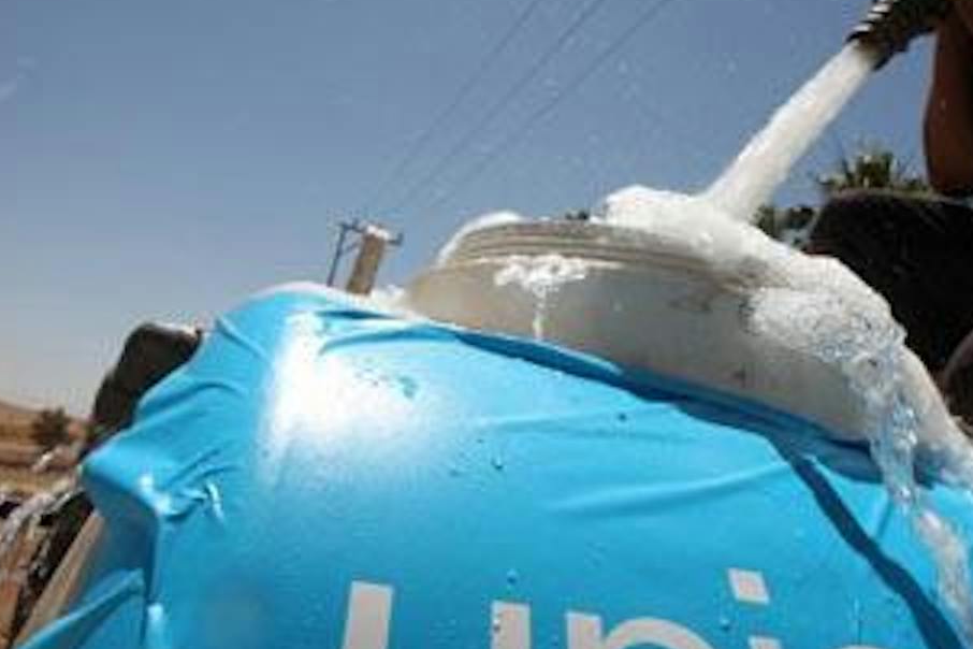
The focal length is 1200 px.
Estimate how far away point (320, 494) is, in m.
0.893
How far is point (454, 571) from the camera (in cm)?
87.5
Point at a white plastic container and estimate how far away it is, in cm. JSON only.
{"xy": [629, 312], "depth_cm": 120.3}
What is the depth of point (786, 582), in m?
0.951
